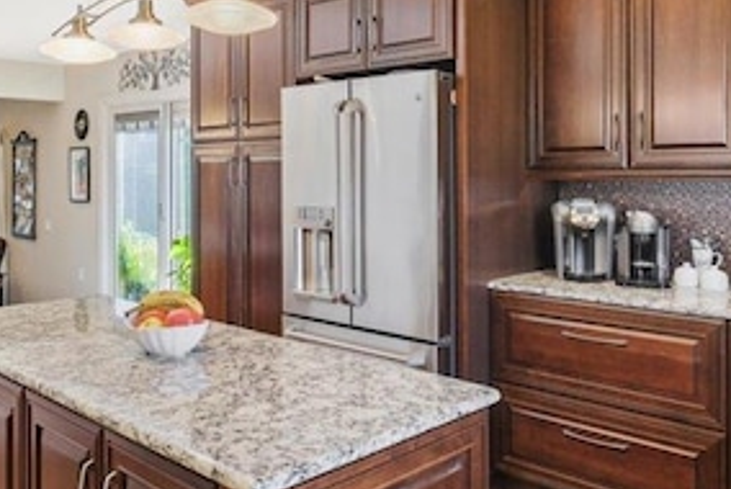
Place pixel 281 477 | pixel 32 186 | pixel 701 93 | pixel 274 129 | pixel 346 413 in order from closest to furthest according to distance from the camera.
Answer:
pixel 281 477, pixel 346 413, pixel 701 93, pixel 274 129, pixel 32 186

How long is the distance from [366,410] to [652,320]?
165 centimetres

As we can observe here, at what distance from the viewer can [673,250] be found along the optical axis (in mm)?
3590

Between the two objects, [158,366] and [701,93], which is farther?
[701,93]

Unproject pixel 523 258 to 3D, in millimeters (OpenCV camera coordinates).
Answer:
(693, 49, 3649)

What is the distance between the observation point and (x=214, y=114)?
167 inches

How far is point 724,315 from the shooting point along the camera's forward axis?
2885mm

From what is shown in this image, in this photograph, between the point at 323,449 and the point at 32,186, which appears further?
the point at 32,186

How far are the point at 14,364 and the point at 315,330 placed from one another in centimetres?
171

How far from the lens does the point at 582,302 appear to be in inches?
126

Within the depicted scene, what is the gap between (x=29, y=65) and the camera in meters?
7.10

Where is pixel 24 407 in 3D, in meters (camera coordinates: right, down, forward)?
(-0.85, 0.40, 2.01)

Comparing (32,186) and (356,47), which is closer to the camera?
(356,47)

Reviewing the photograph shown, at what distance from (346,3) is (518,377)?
178cm

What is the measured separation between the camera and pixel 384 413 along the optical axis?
1.75 m

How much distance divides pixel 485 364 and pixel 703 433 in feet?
2.75

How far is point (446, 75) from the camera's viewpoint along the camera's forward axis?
3.18m

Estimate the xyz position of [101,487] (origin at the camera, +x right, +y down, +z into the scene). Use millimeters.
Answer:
(-573, 519, 1773)

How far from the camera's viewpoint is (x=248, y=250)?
4.02 m

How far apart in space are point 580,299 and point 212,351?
1.55 meters

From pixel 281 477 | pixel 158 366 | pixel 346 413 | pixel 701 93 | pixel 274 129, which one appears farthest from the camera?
pixel 274 129

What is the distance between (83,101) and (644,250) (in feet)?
17.4

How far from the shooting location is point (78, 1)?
4559 millimetres
